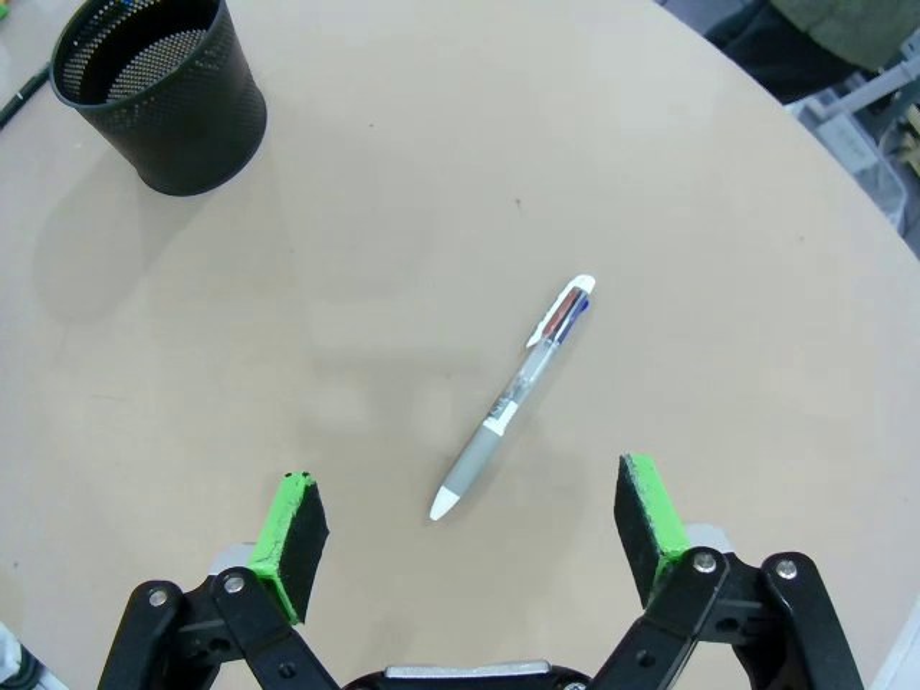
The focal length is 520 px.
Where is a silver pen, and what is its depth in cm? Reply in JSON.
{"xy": [554, 327], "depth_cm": 25.1}
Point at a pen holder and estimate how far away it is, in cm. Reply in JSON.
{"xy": [154, 43], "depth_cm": 20.0}
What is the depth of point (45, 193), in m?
0.226
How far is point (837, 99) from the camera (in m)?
1.251
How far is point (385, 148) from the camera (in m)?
0.254
